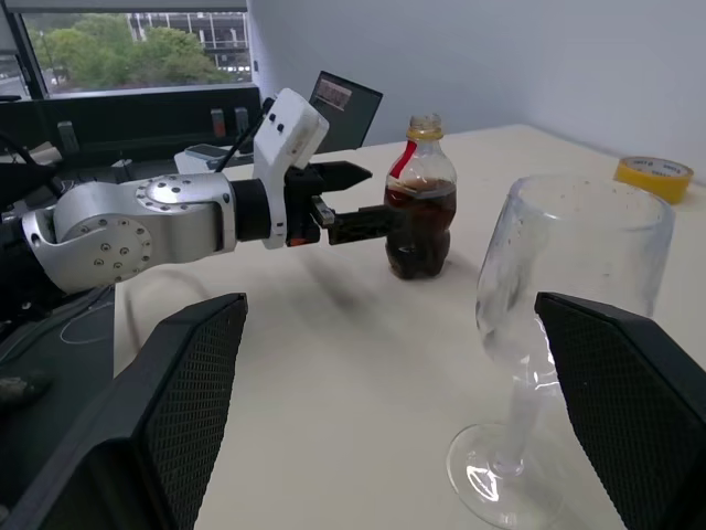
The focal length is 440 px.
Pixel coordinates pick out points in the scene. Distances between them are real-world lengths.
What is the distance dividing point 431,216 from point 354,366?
14.4 centimetres

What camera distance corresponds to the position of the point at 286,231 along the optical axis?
1.097 ft

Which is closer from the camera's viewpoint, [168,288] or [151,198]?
[151,198]

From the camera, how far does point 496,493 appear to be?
0.818 ft

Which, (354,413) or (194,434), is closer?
(194,434)

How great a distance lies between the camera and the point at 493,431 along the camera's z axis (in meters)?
0.283

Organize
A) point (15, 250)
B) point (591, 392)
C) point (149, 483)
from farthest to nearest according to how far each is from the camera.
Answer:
point (15, 250)
point (591, 392)
point (149, 483)

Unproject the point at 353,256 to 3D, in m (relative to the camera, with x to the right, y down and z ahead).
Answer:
(0.007, -0.009, 0.463)

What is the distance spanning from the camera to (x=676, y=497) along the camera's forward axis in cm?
6.0

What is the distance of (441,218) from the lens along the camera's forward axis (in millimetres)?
381

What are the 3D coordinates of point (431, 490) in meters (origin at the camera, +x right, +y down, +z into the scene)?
(0.050, 0.132, 0.251)

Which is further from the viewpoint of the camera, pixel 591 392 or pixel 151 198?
pixel 151 198

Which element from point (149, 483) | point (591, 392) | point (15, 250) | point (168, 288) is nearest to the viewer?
point (149, 483)

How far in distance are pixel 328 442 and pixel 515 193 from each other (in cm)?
19.4

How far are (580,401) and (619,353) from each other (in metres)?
0.017

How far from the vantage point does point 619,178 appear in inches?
23.61

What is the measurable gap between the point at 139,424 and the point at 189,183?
277 millimetres

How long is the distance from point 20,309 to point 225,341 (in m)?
0.248

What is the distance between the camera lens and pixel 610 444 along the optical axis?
0.246ft

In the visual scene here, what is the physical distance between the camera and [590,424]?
0.082m

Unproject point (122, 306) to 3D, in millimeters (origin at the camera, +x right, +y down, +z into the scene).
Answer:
(-204, 38, 391)

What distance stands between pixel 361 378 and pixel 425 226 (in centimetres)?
14.3

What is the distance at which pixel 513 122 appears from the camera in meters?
0.884
